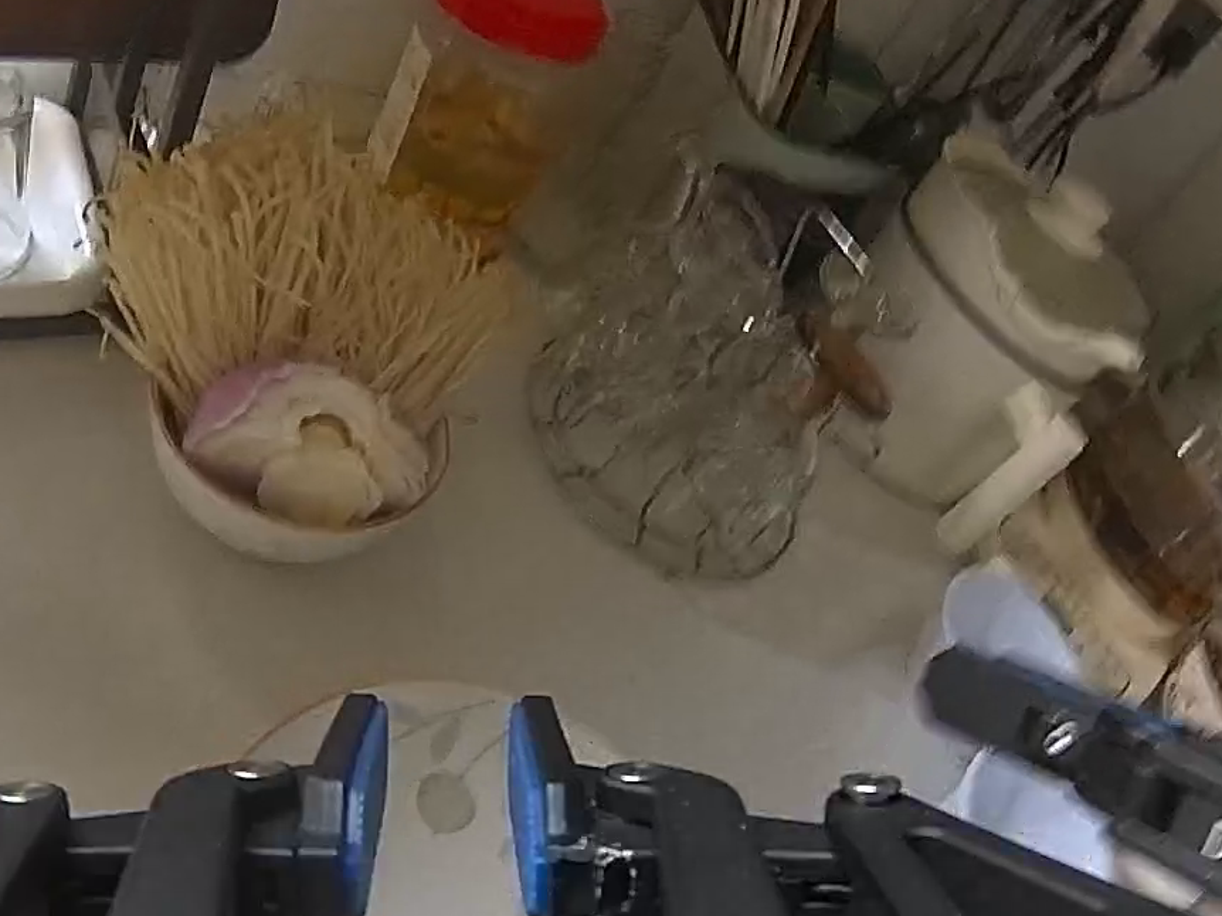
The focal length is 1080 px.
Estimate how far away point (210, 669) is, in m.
0.385
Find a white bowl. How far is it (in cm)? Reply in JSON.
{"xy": [209, 502], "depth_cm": 36.3}
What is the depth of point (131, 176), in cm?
37.3
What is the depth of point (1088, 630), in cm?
58.6
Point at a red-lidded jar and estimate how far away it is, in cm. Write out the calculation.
Pixel: (468, 131)
Opposite edges: (403, 57), (568, 122)
Size in pixels = sqrt((568 - 403)^2 + (122 - 57)^2) = 177 px
Actual size ≈ 9.2 cm
Depth = focal length * actual size / size in pixels = 1080 * 9.2 / 177 = 56.1 cm
